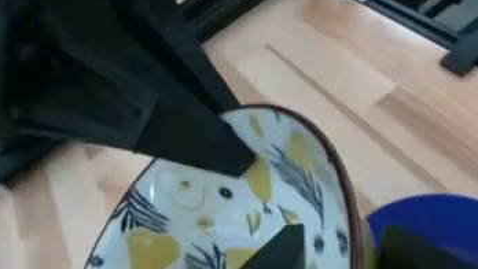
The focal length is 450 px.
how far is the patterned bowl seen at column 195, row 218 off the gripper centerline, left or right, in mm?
52 millimeters to the left, approximately.
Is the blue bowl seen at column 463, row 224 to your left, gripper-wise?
no
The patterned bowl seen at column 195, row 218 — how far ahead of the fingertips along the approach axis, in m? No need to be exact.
Estimated 0.05 meters.
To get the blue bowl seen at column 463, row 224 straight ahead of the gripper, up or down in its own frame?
Go down.
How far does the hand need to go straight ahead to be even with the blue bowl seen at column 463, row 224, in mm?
Approx. 134 millimeters.
